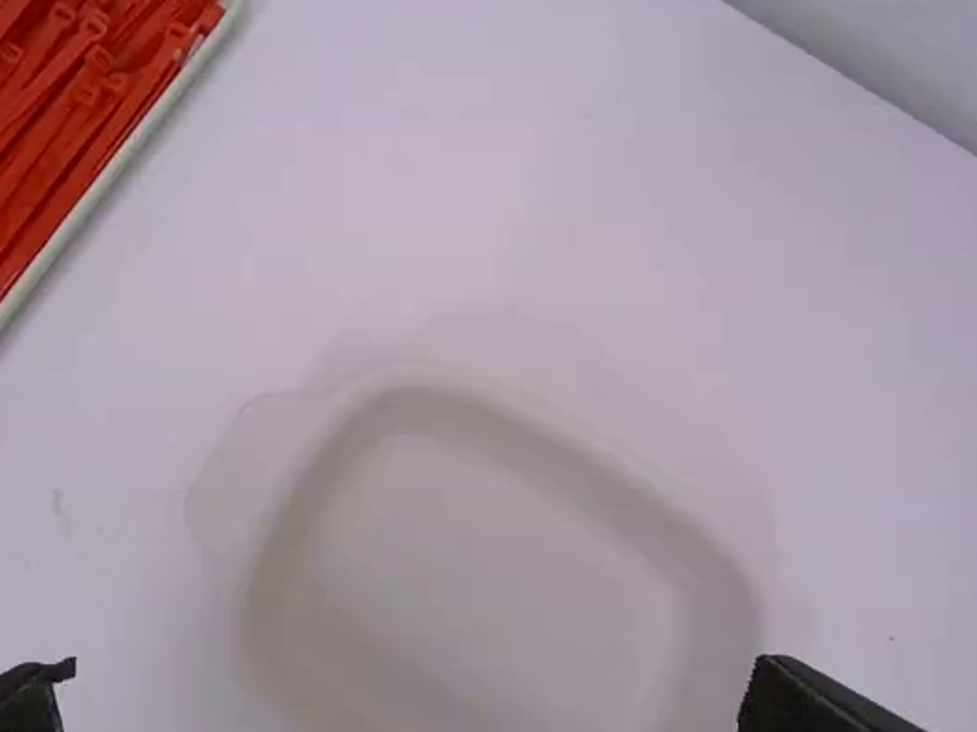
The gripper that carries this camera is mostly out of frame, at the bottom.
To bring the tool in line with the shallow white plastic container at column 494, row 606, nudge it right.
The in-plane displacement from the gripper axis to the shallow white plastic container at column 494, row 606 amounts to 4 cm right and 11 cm down.
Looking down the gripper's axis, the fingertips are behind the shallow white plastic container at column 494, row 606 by 16 cm.
